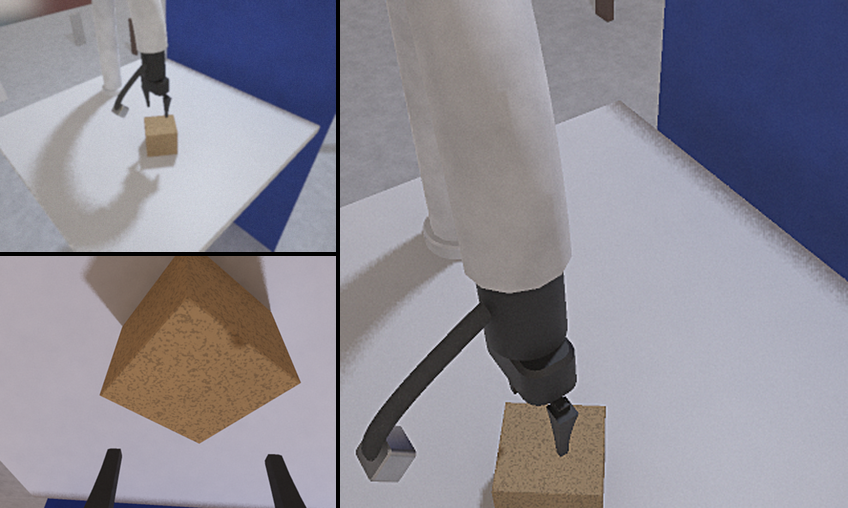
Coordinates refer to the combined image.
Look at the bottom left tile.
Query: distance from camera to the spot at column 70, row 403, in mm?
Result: About 308 millimeters
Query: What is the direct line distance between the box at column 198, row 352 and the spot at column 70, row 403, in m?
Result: About 0.217 meters
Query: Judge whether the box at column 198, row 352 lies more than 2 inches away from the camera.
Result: Yes
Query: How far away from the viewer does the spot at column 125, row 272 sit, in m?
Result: About 0.194 meters
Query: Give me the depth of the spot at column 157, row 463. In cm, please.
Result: About 40.0 centimeters
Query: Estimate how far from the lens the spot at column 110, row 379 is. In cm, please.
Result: About 16.7 centimeters
